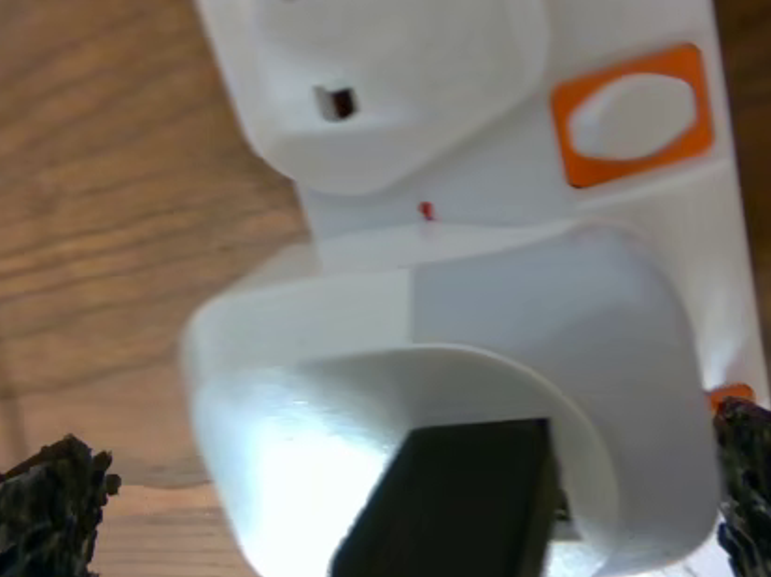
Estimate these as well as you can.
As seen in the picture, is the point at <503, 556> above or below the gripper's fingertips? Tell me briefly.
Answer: The point at <503, 556> appears below the gripper's fingertips in the picture.
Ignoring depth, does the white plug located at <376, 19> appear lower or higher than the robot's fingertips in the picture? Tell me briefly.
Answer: The white plug located at <376, 19> is higher in the picture.
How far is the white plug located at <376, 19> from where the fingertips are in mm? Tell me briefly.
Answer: Roughly 68 mm.
